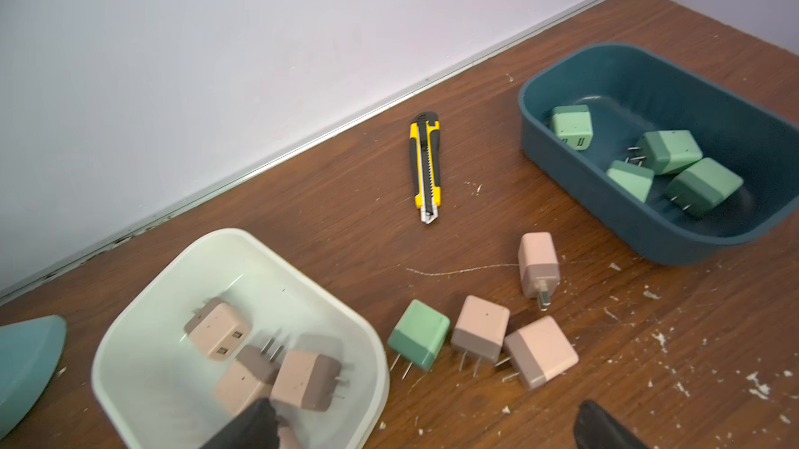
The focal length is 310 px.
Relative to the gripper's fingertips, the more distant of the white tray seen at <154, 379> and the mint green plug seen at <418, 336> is the white tray.
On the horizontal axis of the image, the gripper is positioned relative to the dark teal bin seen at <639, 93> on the left.
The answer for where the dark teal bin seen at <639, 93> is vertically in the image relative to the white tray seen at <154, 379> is up.
